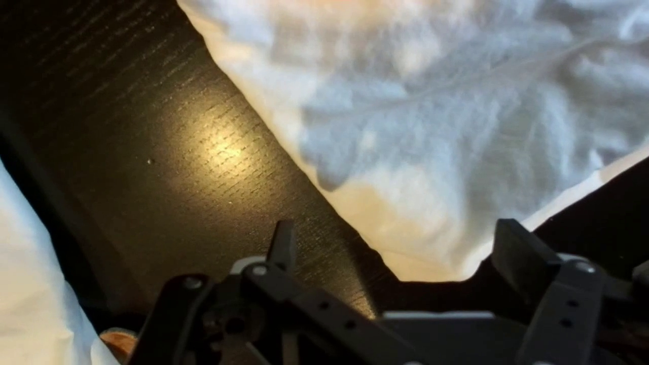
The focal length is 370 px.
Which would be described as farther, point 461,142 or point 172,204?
point 172,204

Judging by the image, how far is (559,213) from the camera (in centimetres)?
22.5

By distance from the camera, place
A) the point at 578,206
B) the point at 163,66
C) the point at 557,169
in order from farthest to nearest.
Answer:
1. the point at 578,206
2. the point at 163,66
3. the point at 557,169

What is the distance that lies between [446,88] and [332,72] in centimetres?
5.6

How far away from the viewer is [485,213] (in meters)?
0.183

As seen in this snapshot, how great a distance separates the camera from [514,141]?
0.588 feet

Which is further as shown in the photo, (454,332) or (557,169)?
(557,169)

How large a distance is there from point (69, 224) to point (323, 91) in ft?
0.608

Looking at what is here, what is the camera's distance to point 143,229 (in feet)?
0.778

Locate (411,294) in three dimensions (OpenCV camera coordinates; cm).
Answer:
(5.8, 7.5, 25.3)

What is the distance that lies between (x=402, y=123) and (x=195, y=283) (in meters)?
0.125

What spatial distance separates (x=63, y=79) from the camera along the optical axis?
200mm

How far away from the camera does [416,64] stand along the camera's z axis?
0.588ft

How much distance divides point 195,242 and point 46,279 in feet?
0.296

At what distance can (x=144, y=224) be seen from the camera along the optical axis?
236 millimetres

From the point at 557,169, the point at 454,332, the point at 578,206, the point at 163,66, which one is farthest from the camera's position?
the point at 578,206

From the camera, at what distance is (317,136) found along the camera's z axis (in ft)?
0.626

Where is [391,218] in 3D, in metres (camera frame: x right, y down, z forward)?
(0.034, 0.018, 0.190)

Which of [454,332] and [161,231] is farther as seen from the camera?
[161,231]

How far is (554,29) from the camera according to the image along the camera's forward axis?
171mm

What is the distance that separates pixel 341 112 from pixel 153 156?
11.4 centimetres

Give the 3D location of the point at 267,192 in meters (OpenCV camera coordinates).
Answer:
(-0.035, 0.005, 0.224)

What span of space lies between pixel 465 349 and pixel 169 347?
0.067m
